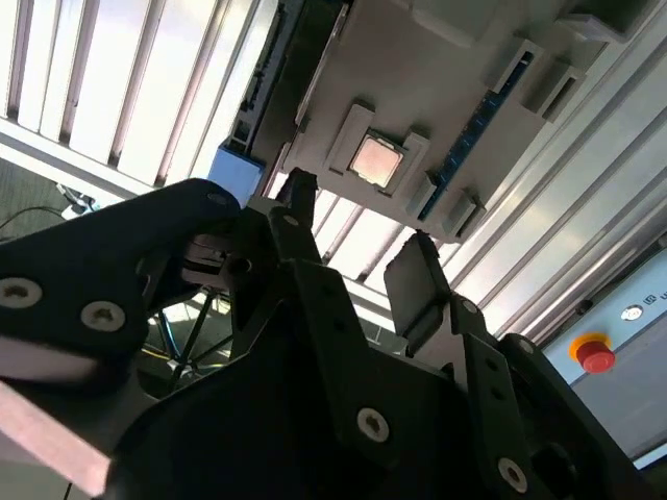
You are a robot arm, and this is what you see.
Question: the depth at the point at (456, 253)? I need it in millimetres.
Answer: 379 millimetres or so.

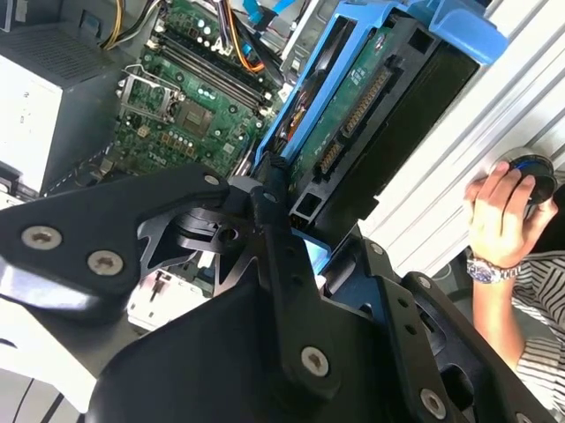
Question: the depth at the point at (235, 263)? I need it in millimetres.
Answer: 110 millimetres or so.

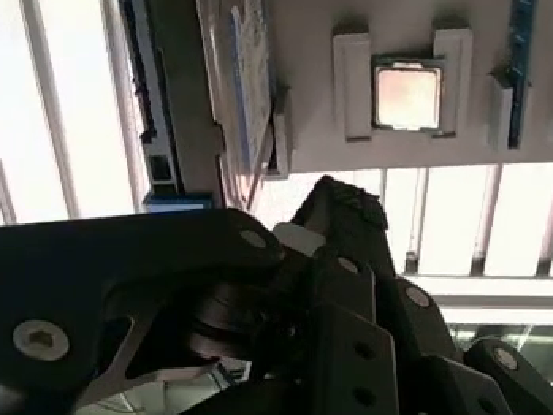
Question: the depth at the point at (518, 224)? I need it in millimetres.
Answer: 360 millimetres or so.

